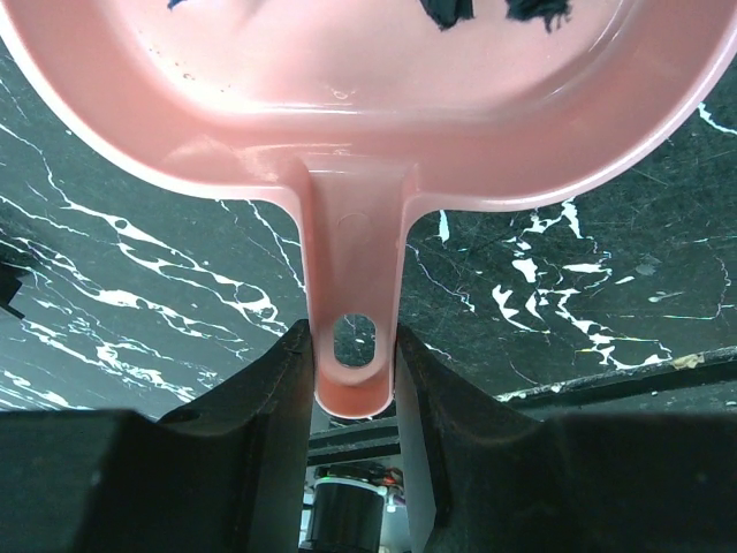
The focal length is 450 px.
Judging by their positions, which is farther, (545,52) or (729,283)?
(729,283)

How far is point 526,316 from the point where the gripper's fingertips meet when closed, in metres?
0.084

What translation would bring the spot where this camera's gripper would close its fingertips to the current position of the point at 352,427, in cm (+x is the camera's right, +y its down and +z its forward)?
(-0.3, 9.0, 18.1)

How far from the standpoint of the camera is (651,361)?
0.664ft

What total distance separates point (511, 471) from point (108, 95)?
112mm

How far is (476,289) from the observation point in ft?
0.601

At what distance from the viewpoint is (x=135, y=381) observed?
0.325 meters

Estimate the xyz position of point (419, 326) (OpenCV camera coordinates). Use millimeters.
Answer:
(28, 22, 210)

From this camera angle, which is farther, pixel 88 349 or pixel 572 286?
pixel 88 349

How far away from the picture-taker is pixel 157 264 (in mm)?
206

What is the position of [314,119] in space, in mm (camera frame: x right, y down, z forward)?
(-12, -42, 118)

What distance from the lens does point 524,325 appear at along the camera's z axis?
197 mm

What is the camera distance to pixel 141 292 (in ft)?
0.745

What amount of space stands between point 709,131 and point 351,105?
0.312ft

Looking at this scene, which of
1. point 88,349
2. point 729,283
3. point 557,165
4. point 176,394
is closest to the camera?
point 557,165

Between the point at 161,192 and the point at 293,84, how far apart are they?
0.082m

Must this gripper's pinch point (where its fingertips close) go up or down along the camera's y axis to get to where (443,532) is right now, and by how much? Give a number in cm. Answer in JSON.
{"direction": "down", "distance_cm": 2.0}

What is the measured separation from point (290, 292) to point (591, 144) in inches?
5.50

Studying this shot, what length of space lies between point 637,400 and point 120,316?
0.943 ft

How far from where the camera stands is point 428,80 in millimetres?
112

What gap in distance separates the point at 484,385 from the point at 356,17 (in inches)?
7.69

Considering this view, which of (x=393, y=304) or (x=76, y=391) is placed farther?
(x=76, y=391)

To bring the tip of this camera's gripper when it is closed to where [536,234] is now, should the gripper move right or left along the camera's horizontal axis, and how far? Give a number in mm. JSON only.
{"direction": "right", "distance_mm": 63}

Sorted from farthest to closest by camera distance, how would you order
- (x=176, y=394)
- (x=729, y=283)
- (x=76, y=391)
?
(x=76, y=391) → (x=176, y=394) → (x=729, y=283)

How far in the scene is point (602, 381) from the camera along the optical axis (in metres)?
0.239

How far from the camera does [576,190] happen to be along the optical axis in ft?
0.319

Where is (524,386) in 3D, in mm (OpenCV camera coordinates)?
(87, 56, 238)
